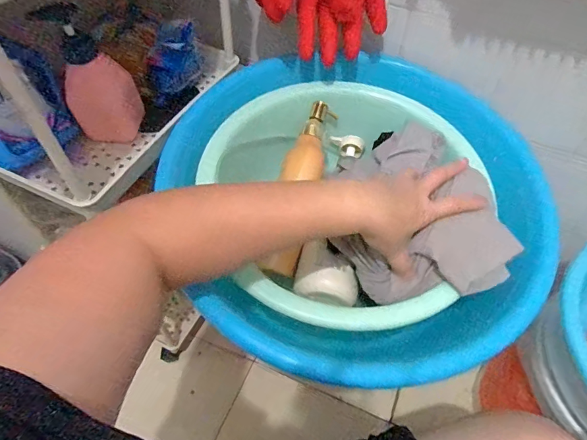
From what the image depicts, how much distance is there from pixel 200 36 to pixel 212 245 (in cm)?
37.2

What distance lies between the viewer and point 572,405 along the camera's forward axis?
0.539 metres

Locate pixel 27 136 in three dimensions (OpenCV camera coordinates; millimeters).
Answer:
(-301, -95, 470)

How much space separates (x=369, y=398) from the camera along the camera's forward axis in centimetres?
83.0

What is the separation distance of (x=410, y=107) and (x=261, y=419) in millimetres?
643

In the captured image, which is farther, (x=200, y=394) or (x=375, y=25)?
(x=200, y=394)

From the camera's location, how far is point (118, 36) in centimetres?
49.2

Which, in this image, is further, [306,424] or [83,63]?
[306,424]

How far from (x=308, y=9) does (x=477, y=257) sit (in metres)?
0.362

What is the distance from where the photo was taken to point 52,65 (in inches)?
17.44

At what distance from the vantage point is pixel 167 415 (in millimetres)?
808

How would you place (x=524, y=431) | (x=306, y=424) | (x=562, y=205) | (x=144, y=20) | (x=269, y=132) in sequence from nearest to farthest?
1. (x=524, y=431)
2. (x=144, y=20)
3. (x=269, y=132)
4. (x=562, y=205)
5. (x=306, y=424)

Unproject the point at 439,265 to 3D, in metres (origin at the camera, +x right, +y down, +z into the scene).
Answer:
(0.152, 0.047, 0.422)

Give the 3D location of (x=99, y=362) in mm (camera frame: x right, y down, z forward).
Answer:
(-115, 85, 247)

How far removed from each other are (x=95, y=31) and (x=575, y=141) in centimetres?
67.0

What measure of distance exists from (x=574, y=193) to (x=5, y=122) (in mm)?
798

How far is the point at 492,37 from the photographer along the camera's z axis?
555mm

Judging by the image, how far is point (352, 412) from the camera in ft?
2.719

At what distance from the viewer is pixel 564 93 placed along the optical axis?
56.8 cm

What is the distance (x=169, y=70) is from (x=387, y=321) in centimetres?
43.8

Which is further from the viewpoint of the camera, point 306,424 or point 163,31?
point 306,424

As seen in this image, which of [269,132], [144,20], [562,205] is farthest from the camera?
[562,205]

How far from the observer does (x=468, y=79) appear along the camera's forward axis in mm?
607
